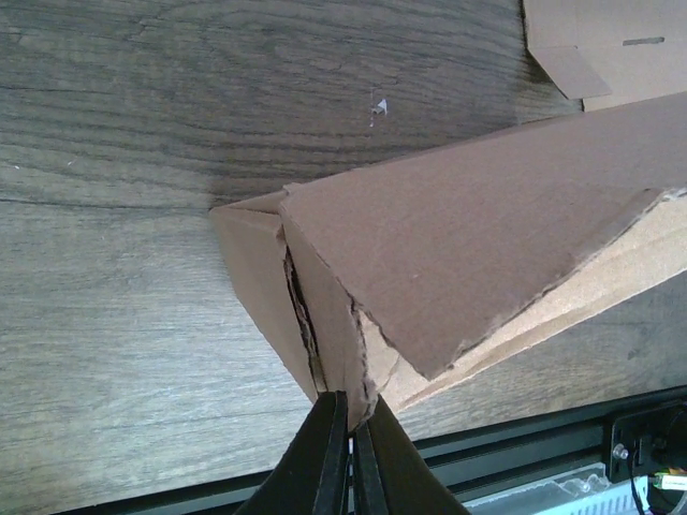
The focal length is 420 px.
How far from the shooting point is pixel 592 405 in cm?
42.0

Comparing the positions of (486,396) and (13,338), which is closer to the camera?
(13,338)

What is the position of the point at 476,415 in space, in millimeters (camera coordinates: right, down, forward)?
(111, 134, 363)

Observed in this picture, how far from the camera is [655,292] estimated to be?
17.30 inches

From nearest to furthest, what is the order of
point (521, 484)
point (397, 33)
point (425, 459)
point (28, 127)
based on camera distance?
point (28, 127) → point (397, 33) → point (425, 459) → point (521, 484)

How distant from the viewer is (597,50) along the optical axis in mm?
380

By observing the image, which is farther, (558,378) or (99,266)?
(558,378)

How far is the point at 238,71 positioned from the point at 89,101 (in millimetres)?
89

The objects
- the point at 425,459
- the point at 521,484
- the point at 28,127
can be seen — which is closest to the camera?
the point at 28,127

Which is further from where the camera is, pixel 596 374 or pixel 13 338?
pixel 596 374

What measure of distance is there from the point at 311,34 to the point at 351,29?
0.099 feet

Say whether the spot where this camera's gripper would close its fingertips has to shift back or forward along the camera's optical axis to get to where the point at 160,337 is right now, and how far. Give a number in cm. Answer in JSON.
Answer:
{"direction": "forward", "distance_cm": 16.7}

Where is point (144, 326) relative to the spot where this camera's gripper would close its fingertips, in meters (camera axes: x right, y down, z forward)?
(-0.126, 0.006, 0.163)

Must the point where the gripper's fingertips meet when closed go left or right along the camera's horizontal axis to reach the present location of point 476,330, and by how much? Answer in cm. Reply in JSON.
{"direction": "right", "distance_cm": 1.8}

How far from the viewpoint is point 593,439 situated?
16.57 inches

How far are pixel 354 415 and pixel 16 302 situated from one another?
238mm

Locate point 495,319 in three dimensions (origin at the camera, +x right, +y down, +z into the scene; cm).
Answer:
(2.2, 0.9, 6.2)

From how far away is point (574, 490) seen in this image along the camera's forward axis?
412mm

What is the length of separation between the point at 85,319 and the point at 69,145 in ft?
0.330

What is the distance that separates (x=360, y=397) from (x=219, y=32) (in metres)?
0.258

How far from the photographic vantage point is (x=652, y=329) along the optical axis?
0.444 metres

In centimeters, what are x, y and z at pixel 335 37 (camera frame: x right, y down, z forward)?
(-0.9, -15.5, 28.9)

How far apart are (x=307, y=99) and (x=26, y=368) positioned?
9.31 inches

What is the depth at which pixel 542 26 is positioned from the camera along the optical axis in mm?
353

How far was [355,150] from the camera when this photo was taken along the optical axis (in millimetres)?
302

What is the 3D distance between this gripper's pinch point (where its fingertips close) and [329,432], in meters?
0.023

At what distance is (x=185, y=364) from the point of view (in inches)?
10.59
